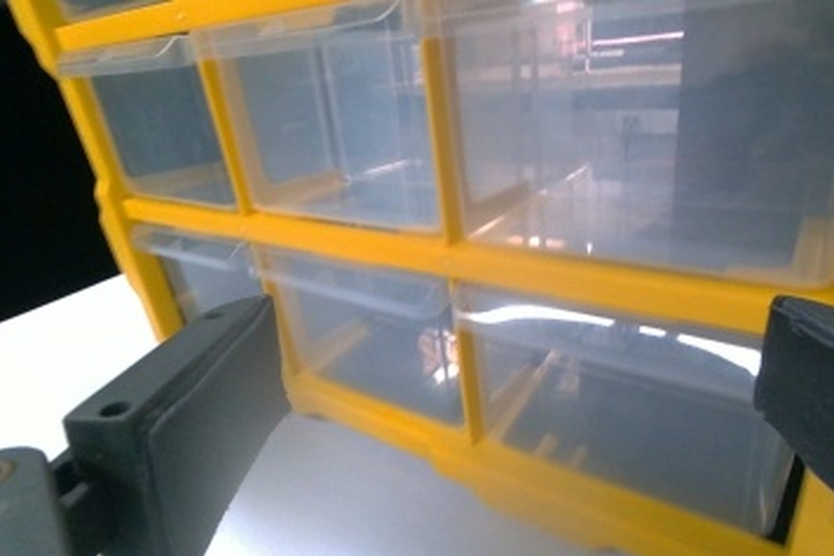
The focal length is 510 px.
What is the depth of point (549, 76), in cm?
14.5
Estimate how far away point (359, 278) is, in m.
0.212
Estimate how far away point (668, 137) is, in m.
0.135
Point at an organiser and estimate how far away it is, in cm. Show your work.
Position in the image: (130, 95)
Endpoints: (121, 46), (166, 199)
Apparent size = √((166 − 121)² + (199 − 46)²) = 159 px
Real size ≈ 8.1 cm
Distance from the camera = focal length × real size ÷ apparent size = 510 × 8.1 ÷ 159 = 26.0 cm
